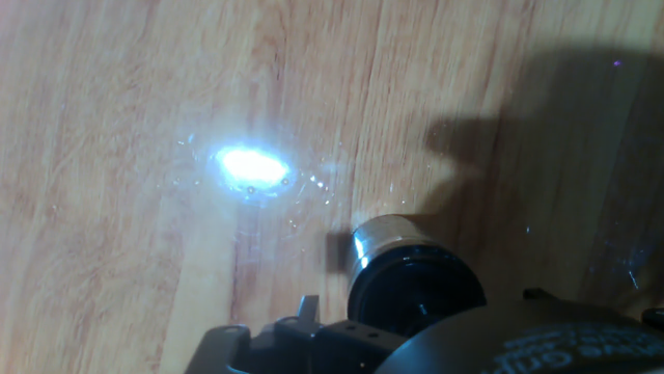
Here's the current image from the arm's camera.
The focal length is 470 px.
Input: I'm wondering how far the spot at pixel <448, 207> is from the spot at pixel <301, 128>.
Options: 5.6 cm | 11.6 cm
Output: 11.6 cm
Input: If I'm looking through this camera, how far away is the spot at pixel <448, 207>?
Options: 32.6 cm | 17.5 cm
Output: 32.6 cm
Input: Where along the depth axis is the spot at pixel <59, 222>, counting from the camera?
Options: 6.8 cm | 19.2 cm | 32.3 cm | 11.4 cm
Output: 32.3 cm
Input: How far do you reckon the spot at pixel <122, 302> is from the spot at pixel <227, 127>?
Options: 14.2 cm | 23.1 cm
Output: 14.2 cm
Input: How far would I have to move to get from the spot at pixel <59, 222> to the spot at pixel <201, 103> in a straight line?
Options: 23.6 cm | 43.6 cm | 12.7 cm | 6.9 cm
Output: 12.7 cm
